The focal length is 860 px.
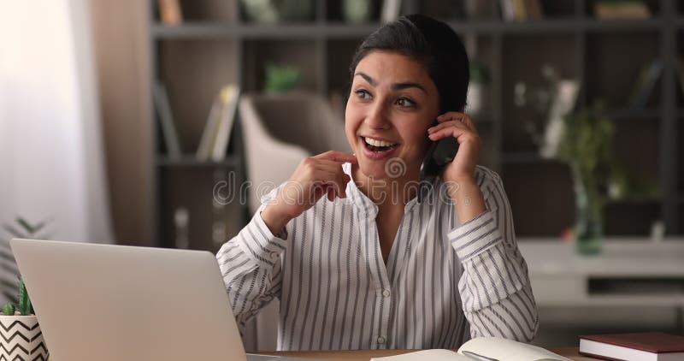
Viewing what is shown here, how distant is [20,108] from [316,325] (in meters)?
2.50

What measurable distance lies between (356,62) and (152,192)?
3.21m

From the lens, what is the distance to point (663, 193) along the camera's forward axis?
4.45 meters

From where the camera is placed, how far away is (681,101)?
4543 mm

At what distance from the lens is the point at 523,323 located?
1352 mm

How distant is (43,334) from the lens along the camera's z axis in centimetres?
102

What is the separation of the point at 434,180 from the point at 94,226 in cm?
298

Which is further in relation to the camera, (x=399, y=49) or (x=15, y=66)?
(x=15, y=66)

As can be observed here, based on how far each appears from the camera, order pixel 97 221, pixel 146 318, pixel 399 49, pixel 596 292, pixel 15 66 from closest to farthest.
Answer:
pixel 146 318 < pixel 399 49 < pixel 596 292 < pixel 15 66 < pixel 97 221

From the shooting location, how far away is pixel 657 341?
1.14m

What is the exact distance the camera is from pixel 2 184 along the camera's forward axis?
3.43 meters

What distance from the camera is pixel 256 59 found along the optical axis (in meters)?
4.68

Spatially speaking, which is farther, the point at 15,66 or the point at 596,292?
the point at 15,66

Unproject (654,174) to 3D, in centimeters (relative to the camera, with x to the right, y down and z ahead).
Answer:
(172, -4, 471)

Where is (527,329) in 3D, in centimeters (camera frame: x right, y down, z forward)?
(30, 24, 136)

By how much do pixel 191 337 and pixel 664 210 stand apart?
390cm

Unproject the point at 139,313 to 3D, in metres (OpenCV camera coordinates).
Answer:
(-0.24, 0.16, 1.01)

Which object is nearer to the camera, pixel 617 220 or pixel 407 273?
pixel 407 273

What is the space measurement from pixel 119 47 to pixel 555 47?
2357 millimetres

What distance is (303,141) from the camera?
4.16m

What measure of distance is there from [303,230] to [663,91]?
3465mm

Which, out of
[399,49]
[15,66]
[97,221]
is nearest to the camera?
[399,49]

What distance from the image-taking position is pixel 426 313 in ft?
4.76
